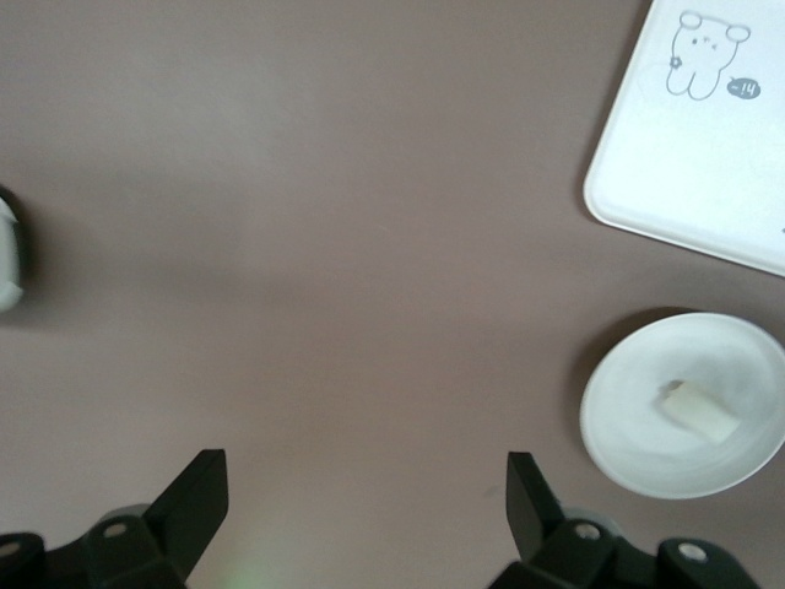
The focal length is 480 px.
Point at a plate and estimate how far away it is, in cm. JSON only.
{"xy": [638, 430], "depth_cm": 49.2}
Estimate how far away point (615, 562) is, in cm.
9.7
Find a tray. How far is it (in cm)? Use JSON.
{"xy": [699, 171], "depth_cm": 42.7}
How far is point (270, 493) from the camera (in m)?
0.56
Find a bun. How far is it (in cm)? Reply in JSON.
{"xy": [702, 410], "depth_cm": 45.0}
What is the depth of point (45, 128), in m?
0.47
